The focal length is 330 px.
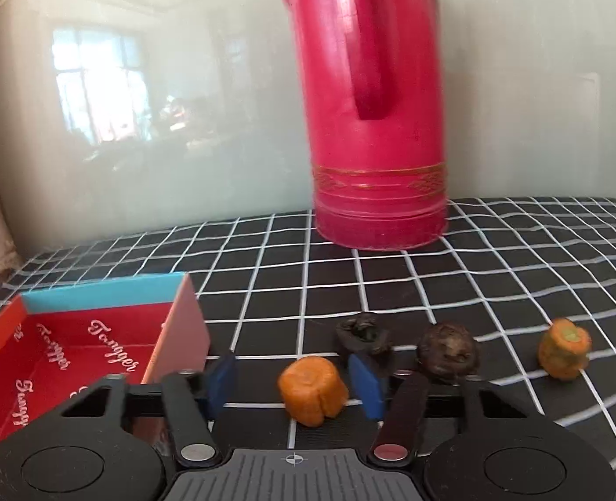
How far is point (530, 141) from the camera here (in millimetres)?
385

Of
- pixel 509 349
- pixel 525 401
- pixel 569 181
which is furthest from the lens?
pixel 569 181

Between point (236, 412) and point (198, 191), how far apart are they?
1.121 feet

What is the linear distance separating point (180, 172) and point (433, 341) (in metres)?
0.389

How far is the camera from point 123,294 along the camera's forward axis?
0.192 meters

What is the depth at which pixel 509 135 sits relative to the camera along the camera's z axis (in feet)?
1.266

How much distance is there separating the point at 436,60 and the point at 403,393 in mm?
286

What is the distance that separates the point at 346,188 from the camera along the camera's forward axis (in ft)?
0.978

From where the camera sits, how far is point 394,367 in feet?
0.595

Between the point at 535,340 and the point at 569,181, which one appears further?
the point at 569,181

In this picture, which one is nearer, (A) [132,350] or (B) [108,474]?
(B) [108,474]

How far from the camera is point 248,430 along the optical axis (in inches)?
6.00

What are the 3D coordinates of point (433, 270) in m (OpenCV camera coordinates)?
(0.107, 0.016, 0.266)

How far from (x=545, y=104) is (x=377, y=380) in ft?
1.639

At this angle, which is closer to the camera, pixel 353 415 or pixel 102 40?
pixel 353 415

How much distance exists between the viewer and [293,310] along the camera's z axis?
9.52 inches

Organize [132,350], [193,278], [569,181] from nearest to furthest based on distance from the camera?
[132,350], [193,278], [569,181]

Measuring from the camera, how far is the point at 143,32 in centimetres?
33.4

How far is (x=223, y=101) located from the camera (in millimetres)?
384

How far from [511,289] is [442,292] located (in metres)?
0.063

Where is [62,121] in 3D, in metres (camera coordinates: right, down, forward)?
(-0.380, -0.214, 0.379)

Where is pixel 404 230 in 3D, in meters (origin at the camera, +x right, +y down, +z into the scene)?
(0.089, -0.020, 0.297)

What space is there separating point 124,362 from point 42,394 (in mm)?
77
